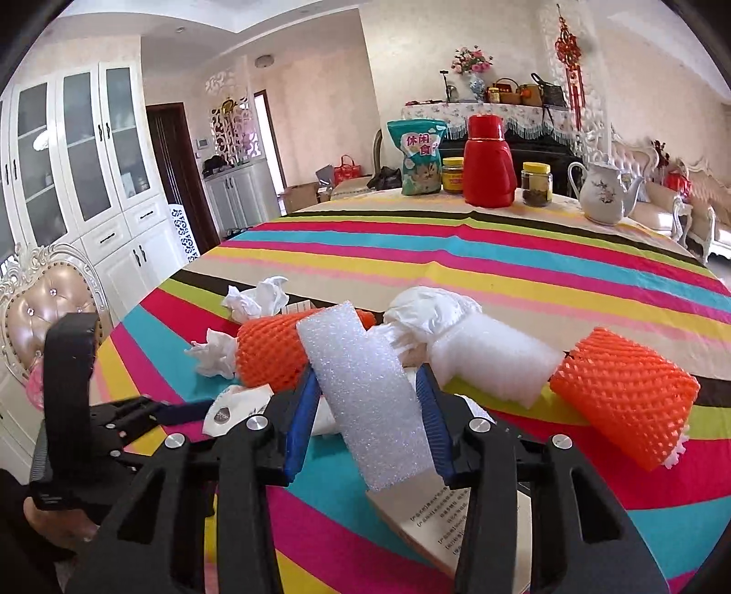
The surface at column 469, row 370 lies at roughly 8.0 inches from the camera.
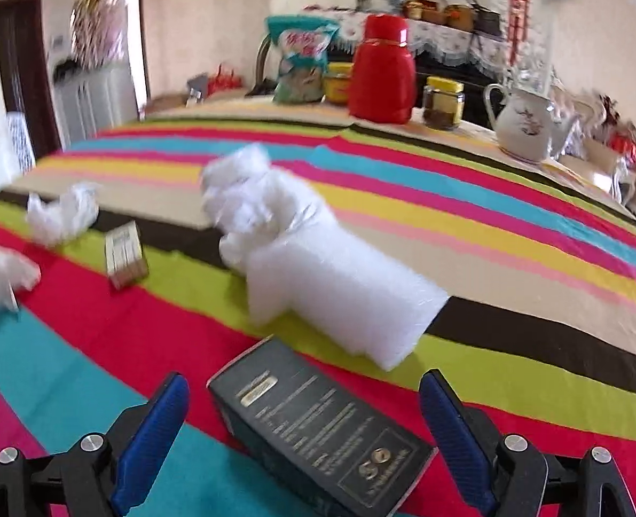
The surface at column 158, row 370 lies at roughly 6.4 inches from the camera.
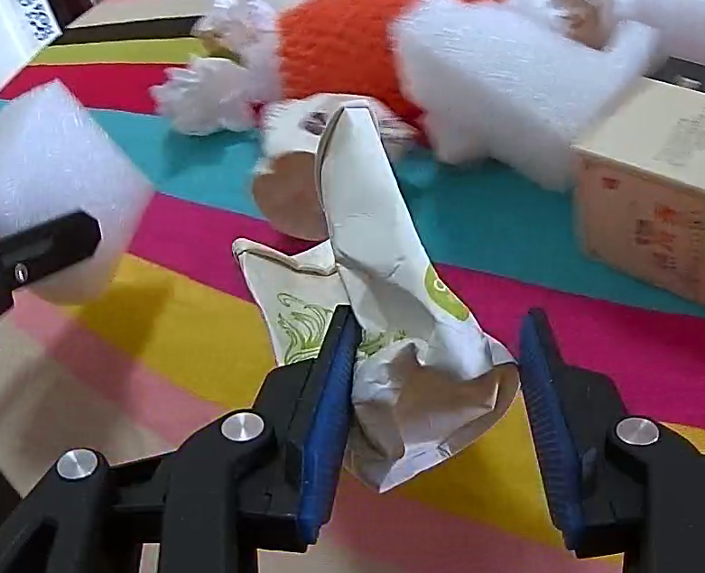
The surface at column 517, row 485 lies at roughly 5.9 inches from the camera.
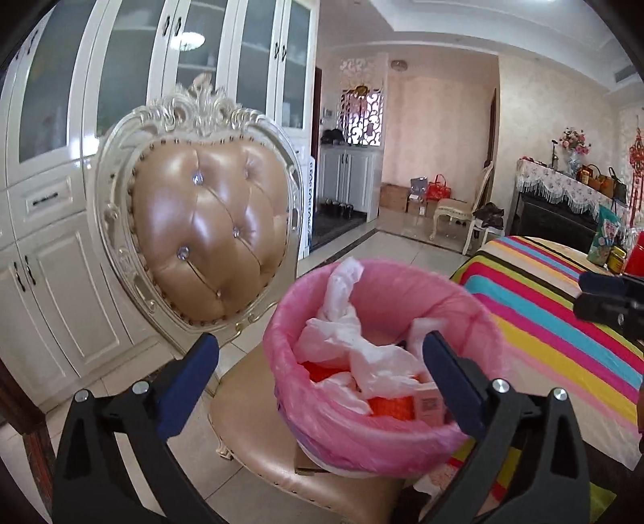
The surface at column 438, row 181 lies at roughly 142.2 inches from the camera.
